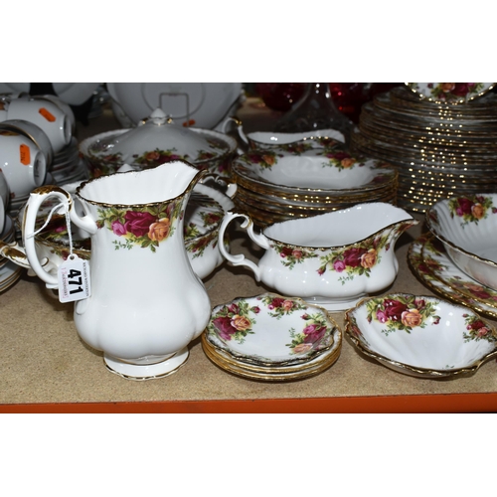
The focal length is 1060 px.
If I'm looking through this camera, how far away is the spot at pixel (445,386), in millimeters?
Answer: Depth: 1058 millimeters.
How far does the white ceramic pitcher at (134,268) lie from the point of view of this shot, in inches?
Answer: Somewhere near 39.8 inches.
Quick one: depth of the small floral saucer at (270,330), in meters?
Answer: 1.116 meters, roughly.
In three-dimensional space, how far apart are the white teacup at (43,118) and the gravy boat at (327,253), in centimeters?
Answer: approx 49.6 centimeters
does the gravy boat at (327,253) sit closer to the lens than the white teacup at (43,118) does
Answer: Yep
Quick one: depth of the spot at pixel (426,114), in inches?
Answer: I'd estimate 54.6 inches.
